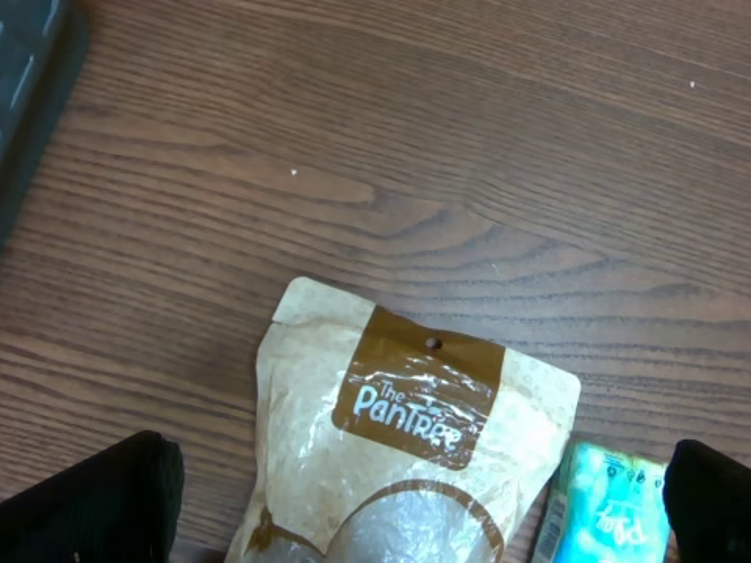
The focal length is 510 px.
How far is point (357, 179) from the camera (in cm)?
27.2
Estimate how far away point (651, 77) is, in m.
0.301
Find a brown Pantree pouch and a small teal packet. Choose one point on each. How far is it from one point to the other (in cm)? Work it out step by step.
Brown Pantree pouch: pixel (415, 419), depth ≈ 22.9 cm
Small teal packet: pixel (607, 526), depth ≈ 22.9 cm
Gap in the image plane ≈ 10.0 cm
Depth gap = 22.9 - 22.9 = 0.0 cm
Straight-line distance = √(gap in the image plane² + depth gap²) = √(10.0² + 0.0²) = 10.0 cm
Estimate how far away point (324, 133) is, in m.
0.275
